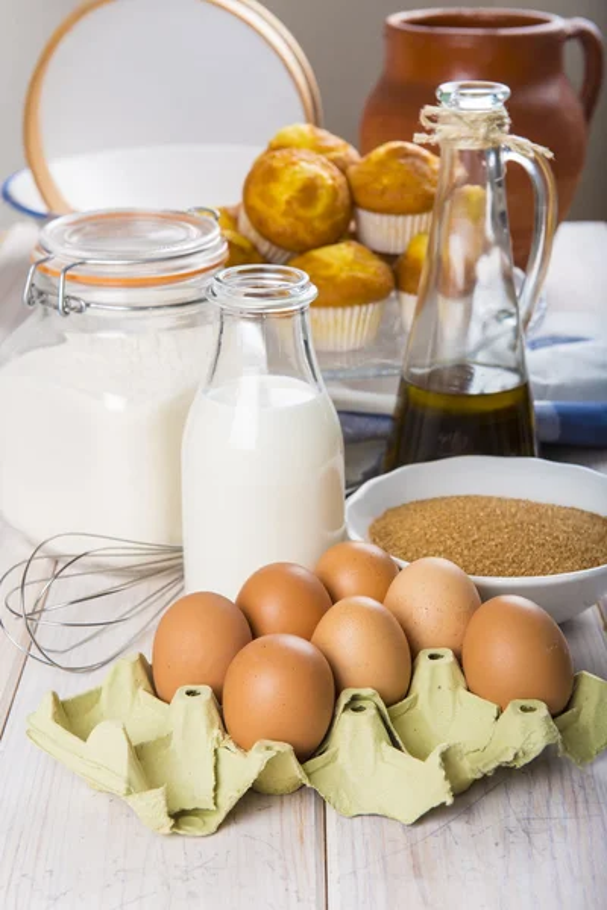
Q1. whats closer to the camera the paper cupcake liner at (x=389, y=229) or the brown egg at (x=279, y=695)
Tell me briefly.
A1. It looks like the brown egg is nearer.

Q2. Is the muffin at (x=393, y=194) small enough across to fit a 10 cm opening? Return a boolean.
A2. True

Q3. How wide is the brown egg at (x=279, y=695), for grasping purposes? (in cm) Tell me briefly.
A3. 4.8 cm wide.

Q4. For my depth test, please say which of the muffin at (x=393, y=194) and the jar metal clamp lid at (x=123, y=257) is the farther object. Tell me briefly.
A4. The muffin is the farther one.

Q5. How big is the jar metal clamp lid at (x=123, y=257) along its longest side? (in cm) Tell me briefly.
A5. 10.5 cm end to end.

